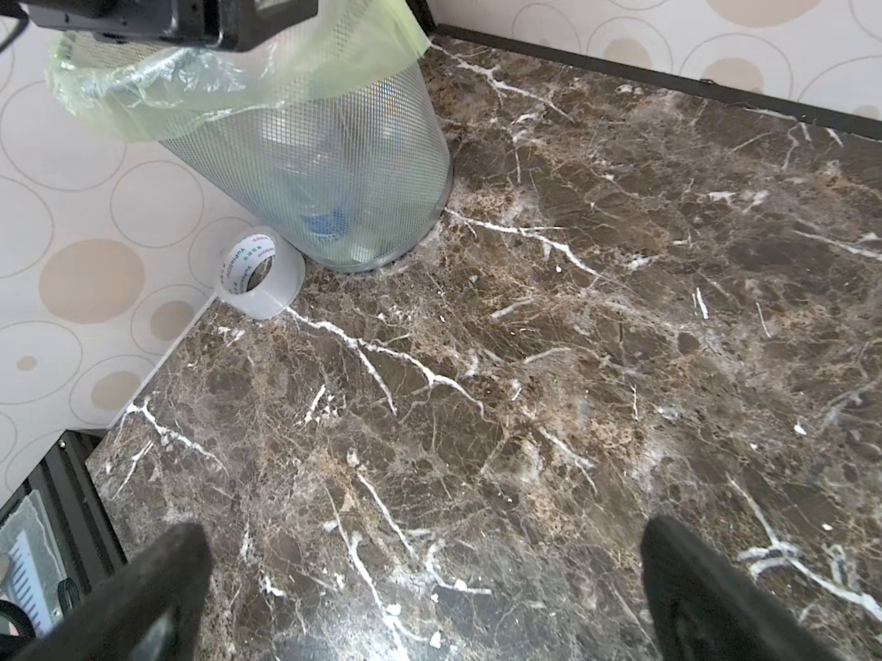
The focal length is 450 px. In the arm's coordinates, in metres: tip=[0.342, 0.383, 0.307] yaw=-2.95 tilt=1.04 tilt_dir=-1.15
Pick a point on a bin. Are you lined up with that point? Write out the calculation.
Bin: pixel (340, 169)
Where the gripper would land if lowered vertically: (566, 559)
Error right in the image ≈ -0.126 m
Error up in the image ≈ 0.270 m
Image right, in the arm's axes = (cos(yaw), sin(yaw)) = (cos(-2.95), sin(-2.95)) = (-0.982, -0.190)
Image up, in the arm's axes = (-sin(yaw), cos(yaw)) = (0.190, -0.982)
Move = error right * image right + error up * image up = -0.126 * (-0.982, -0.190) + 0.270 * (0.190, -0.982) = (0.175, -0.241) m
Target = tip + move = (0.342, 0.383) + (0.175, -0.241) = (0.517, 0.142) m
Distance to move = sqrt(0.175^2 + (-0.241)^2) = 0.298 m
Lined up (within 0.02 m)? 0.298 >= 0.02, so no
